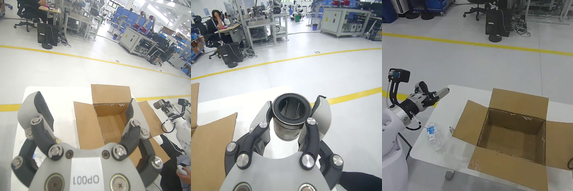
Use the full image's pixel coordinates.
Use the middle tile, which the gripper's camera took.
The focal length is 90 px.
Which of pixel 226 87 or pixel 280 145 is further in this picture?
pixel 226 87

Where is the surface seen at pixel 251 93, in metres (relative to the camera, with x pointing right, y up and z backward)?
(-0.204, 0.012, -0.499)

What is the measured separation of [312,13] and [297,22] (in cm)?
122.2

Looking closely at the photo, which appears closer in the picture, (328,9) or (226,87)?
(226,87)

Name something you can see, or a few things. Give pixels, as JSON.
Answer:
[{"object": "metal cylinder", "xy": [288, 126]}]

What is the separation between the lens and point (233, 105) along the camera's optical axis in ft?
1.423

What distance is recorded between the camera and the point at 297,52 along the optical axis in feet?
7.677

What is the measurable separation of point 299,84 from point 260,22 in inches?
98.98

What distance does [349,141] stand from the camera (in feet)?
2.958

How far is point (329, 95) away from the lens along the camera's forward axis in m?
1.300

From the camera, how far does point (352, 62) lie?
1.849 meters

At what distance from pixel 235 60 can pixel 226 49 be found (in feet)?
0.986

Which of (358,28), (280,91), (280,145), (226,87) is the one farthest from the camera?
(358,28)

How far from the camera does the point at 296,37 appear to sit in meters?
3.269

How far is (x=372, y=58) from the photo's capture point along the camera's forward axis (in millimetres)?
1951

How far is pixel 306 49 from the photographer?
95.29 inches

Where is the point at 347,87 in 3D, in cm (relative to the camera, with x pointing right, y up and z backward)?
(90.9, 10.9, -138.0)

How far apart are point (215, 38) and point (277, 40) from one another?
199.0 centimetres
